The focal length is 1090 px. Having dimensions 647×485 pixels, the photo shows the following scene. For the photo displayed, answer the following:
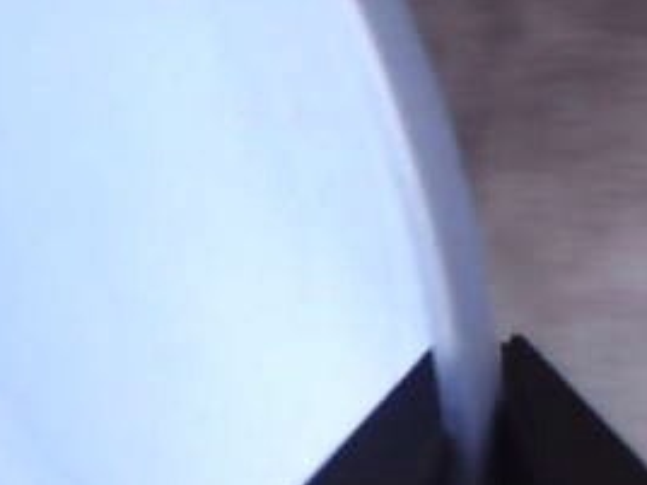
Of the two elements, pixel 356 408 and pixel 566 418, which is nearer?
pixel 566 418

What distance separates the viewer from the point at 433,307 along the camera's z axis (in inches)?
3.93

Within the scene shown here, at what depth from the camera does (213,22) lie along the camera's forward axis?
148 mm

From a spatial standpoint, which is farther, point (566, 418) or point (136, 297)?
point (136, 297)

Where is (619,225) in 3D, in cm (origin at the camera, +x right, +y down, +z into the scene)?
(5.2, -0.3, 19.1)

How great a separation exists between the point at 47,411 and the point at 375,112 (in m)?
0.131

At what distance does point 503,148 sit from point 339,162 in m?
0.074

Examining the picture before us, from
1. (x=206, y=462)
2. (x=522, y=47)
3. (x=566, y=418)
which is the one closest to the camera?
(x=566, y=418)

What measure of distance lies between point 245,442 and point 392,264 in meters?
0.045

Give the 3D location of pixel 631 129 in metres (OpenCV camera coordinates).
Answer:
(0.054, -0.020, 0.187)

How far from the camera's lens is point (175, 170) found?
0.165 meters

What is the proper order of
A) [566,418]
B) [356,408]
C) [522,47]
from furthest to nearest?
[522,47], [356,408], [566,418]

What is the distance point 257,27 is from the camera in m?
0.142

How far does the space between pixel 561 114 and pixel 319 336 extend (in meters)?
0.072

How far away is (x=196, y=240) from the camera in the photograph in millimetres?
166

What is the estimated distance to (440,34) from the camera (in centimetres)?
21.1

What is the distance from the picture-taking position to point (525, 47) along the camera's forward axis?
0.651 ft

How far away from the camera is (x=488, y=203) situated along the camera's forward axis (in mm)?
209

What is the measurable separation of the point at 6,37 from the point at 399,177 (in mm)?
111

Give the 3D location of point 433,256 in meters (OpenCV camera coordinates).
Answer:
(0.010, 0.001, 0.098)

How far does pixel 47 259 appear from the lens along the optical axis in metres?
0.197

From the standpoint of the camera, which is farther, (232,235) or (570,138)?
(570,138)

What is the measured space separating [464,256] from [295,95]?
0.158ft
